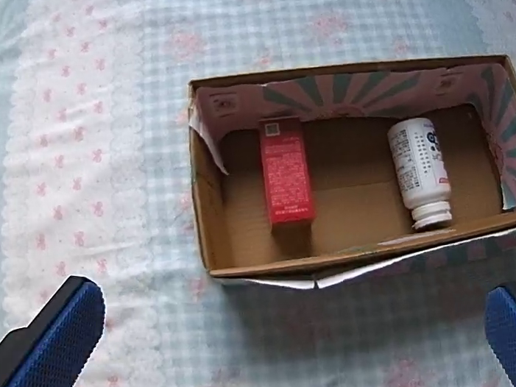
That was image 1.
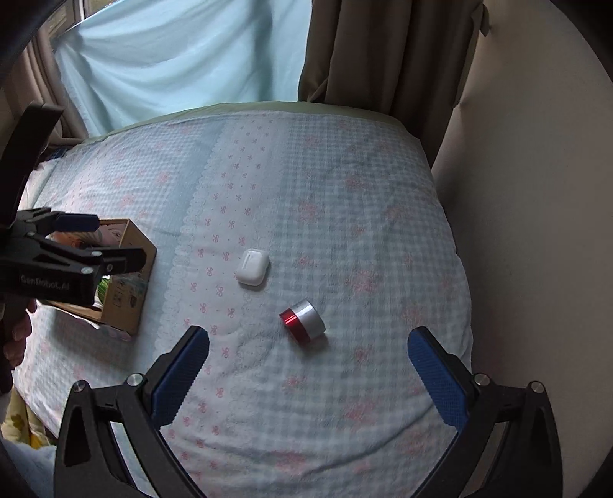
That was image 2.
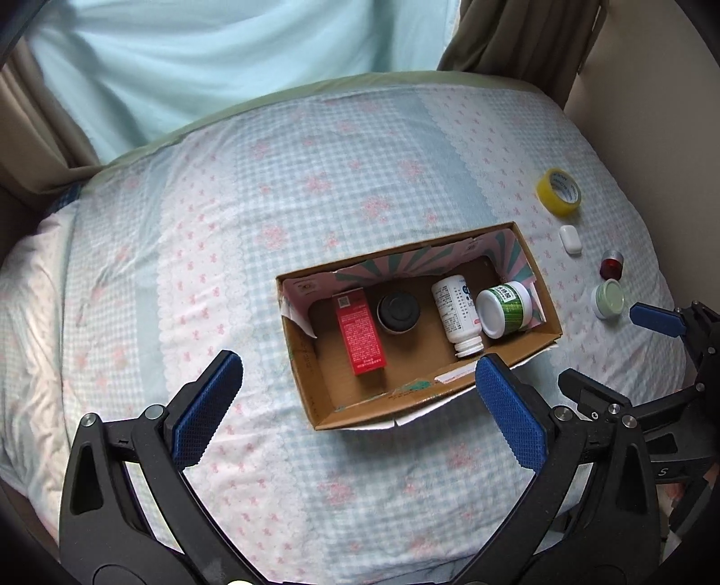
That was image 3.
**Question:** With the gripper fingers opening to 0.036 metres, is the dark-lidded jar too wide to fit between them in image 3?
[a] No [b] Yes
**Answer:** [b]

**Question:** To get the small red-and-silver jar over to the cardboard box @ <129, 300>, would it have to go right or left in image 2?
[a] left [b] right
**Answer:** [a]

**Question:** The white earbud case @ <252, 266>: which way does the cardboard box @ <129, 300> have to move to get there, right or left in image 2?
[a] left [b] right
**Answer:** [b]

